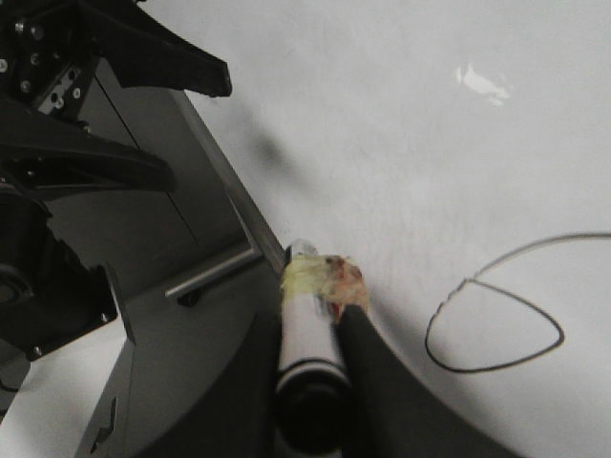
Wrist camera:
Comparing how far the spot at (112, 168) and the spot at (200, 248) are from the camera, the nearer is the spot at (112, 168).
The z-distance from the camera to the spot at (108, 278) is 20.2 inches.
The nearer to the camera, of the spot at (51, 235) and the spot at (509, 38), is the spot at (509, 38).
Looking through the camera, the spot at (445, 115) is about 10.8 inches away.
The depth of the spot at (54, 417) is 18.9 inches.
